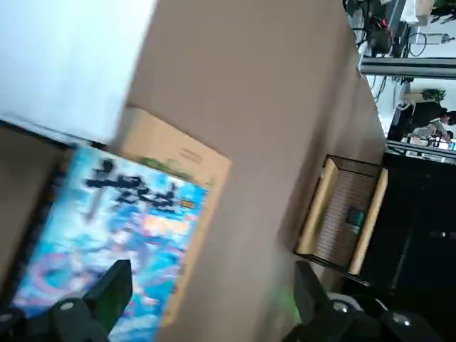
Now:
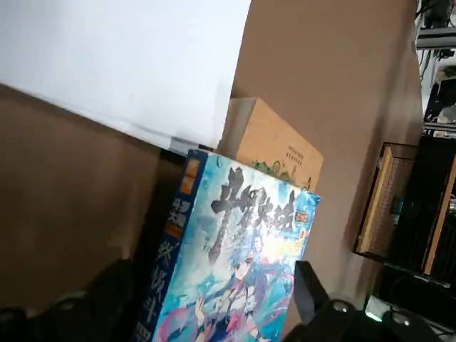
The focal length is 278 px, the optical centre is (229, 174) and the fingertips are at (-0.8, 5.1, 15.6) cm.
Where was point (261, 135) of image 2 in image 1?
[150, 138]
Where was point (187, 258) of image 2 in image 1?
[61, 217]
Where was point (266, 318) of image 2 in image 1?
[151, 281]
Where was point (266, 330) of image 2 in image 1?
[152, 291]
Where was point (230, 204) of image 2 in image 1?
[105, 184]
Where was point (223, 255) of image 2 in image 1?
[100, 221]
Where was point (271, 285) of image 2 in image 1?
[154, 254]
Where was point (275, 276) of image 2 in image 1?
[157, 247]
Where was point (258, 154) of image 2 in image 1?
[147, 151]
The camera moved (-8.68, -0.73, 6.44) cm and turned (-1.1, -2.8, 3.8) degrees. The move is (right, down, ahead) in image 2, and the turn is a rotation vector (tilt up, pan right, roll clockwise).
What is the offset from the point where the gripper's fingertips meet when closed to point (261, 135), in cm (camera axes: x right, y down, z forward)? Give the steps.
Match in image 1: (150, 138)
Lens distortion: small
Corrected for the turn = (150, 138) rotated by (1.1, 2.8, -3.8) degrees = (162, 138)
Disparity in x = 162 - 261 = -99 px
Pixels from centre = 162 - 229 = -67 px
Depth = (focal length * move right - pixels from centre * move ahead) / disparity = (278 * (-8.68) - (-67) * 6.44) / (-99) = (-2413.04 - (-431.48)) / (-99) = -1981.56 / (-99) = 20.0 cm
Right of the camera = (x - centre x) * depth / focal length = (261 - 229) * 20.0 / 278 = 2.3 cm
Down from the camera = (y - centre y) * depth / focal length = (135 - 174) * 20.0 / 278 = -2.8 cm
From the fingertips = (right, down, depth) - fingertips = (2.3, -2.8, 20.0) - (-0.8, 5.1, 15.6) = (3.1, -7.9, 4.4) cm
Is that point where the fingertips would close? no
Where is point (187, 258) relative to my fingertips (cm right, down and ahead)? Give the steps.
Match in image 1: (61, 217)
Lens distortion: small
Corrected for the turn = (61, 217) rotated by (1.1, 2.8, -3.8) degrees = (82, 221)
Disparity in x = 82 - 187 = -105 px
Pixels from centre = 82 - 229 = -147 px
Depth = (focal length * move right - pixels from centre * move ahead) / disparity = (278 * (-8.68) - (-147) * 6.44) / (-105) = (-2413.04 - (-946.68)) / (-105) = -1466.36 / (-105) = 14.0 cm
Right of the camera = (x - centre x) * depth / focal length = (187 - 229) * 14.0 / 278 = -2.1 cm
Down from the camera = (y - centre y) * depth / focal length = (258 - 174) * 14.0 / 278 = 4.2 cm
From the fingertips = (right, down, depth) - fingertips = (-2.1, 4.2, 14.0) - (-0.8, 5.1, 15.6) = (-1.3, -0.9, -1.6) cm
Is that point where the fingertips would close? maybe
